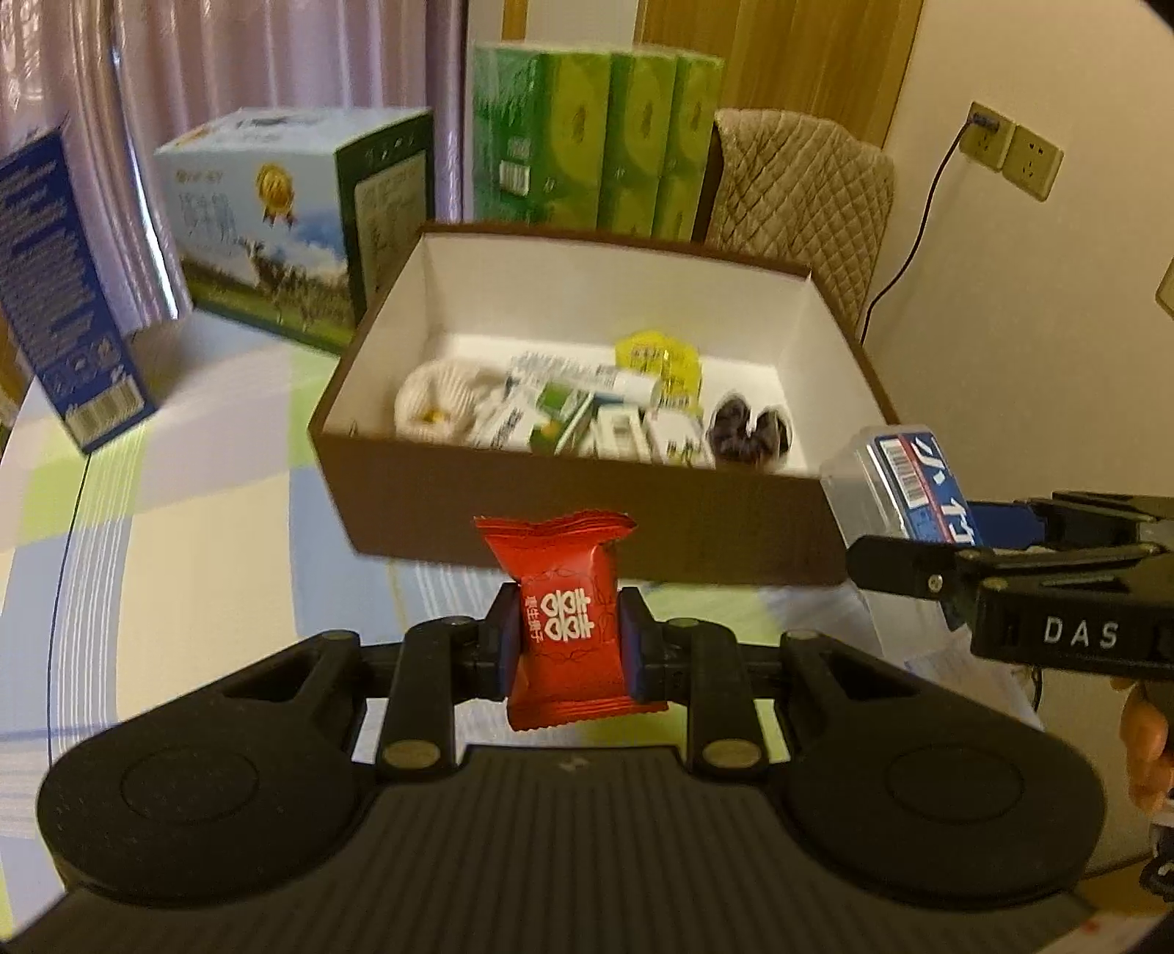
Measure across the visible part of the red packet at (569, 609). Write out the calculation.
Real size ~ 5.5 cm
Endpoints: (554, 519), (588, 717)
Size in pixels = sqrt((588 - 554)**2 + (717 - 519)**2) = 201 px
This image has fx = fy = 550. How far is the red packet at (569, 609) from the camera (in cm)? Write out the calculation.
Depth = focal length * real size / size in pixels = 550 * 5.5 / 201 = 15.0 cm
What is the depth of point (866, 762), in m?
0.053
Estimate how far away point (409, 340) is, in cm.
42.0
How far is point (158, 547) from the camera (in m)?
0.314
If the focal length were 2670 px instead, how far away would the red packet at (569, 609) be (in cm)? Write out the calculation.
Depth = focal length * real size / size in pixels = 2670 * 5.5 / 201 = 73.1 cm
